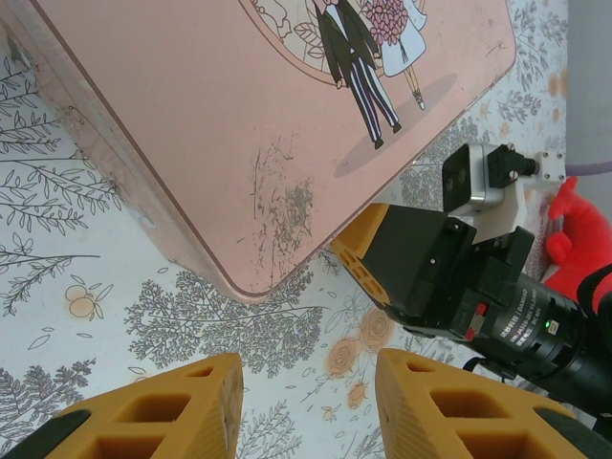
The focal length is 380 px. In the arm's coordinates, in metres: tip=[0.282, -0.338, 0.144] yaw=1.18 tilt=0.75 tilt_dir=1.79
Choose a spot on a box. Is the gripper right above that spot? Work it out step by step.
Box: at (268, 115)
Spot straight below the gripper: (157, 289)
Gap right in the image ≈ 0.018 m
Gap up in the image ≈ 0.075 m
Image right, in the arm's axes = (cos(yaw), sin(yaw)) = (cos(1.18), sin(1.18)) = (0.381, 0.925)
Image up, in the arm's axes = (-sin(yaw), cos(yaw)) = (-0.925, 0.381)
Move = gap right × image right + gap up × image up = 0.018 × (0.381, 0.925) + 0.075 × (-0.925, 0.381) = (-0.063, 0.045) m
Target = tip + move = (0.282, -0.338) + (-0.063, 0.045) = (0.219, -0.293) m
Distance to move = √((-0.063)² + 0.045²) = 0.077 m
Lined up (within 0.02 m)? 0.077 ≥ 0.02, so no
